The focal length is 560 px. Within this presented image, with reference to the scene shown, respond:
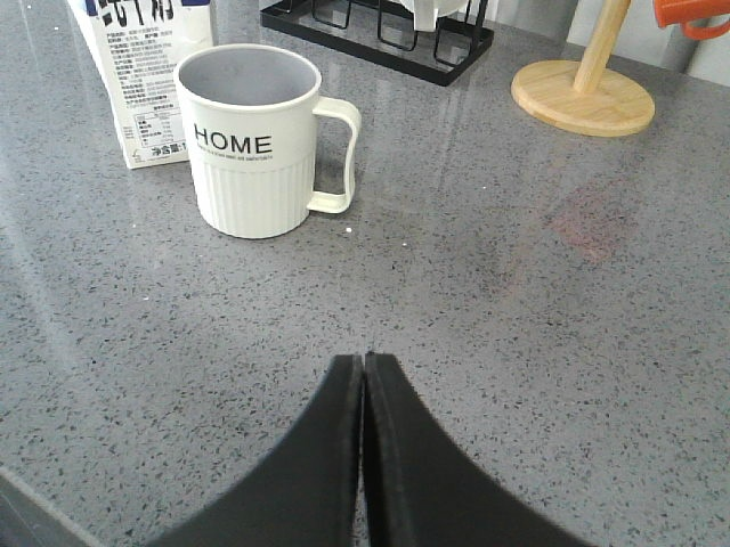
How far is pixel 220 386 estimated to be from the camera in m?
0.281

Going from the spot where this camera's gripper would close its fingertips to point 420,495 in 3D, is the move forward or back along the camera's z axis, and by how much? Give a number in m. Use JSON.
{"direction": "back", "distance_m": 0.052}

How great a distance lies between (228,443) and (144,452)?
0.037 metres

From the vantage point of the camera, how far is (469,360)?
1.006ft

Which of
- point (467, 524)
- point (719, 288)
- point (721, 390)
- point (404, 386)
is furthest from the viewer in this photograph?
point (719, 288)

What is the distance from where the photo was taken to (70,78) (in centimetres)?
47.0

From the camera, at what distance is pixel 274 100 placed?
1.204 ft

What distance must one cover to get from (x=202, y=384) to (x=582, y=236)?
27.1 cm

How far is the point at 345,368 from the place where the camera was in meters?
0.105

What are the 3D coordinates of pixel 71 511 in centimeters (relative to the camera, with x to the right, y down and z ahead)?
(-12.0, 10.4, 23.4)

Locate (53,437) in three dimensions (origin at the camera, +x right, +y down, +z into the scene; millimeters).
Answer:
(-140, 80, 257)

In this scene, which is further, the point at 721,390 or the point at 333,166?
the point at 333,166

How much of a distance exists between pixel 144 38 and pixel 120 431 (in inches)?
9.31

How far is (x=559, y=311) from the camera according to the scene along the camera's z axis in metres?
0.340

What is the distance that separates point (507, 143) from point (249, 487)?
445mm

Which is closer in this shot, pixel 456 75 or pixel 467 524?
pixel 467 524

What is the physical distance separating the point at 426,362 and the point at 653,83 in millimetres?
450

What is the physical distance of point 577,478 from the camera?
263mm

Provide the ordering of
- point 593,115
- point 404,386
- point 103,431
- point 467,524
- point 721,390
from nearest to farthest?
point 467,524 → point 404,386 → point 103,431 → point 721,390 → point 593,115

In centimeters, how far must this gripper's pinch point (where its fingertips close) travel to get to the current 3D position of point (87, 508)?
18.1

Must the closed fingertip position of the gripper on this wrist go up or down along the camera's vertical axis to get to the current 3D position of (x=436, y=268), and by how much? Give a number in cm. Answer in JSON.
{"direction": "up", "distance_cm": 2.7}

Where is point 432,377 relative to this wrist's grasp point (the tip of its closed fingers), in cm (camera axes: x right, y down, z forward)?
(3.5, 3.0, 18.0)

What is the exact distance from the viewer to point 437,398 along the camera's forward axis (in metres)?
0.288

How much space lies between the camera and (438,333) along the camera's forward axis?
31.9 centimetres

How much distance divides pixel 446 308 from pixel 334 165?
15.5 cm

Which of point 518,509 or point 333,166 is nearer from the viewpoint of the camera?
point 518,509

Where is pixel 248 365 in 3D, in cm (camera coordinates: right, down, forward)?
(-5.9, 5.5, 29.3)
